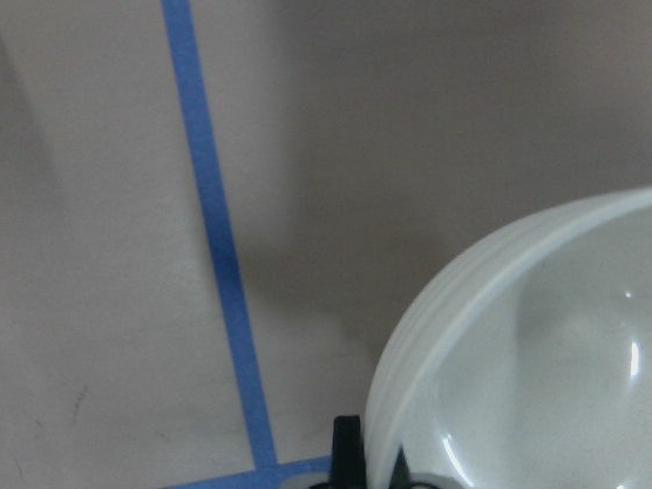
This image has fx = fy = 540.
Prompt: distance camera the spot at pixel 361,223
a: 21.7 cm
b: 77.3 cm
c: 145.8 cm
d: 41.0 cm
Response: a

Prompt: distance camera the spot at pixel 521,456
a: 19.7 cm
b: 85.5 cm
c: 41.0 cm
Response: a

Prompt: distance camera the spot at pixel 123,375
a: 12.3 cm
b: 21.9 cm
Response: b

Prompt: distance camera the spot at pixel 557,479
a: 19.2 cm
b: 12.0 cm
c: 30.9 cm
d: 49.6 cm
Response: a

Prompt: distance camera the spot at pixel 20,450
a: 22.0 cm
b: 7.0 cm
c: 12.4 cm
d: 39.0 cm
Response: a

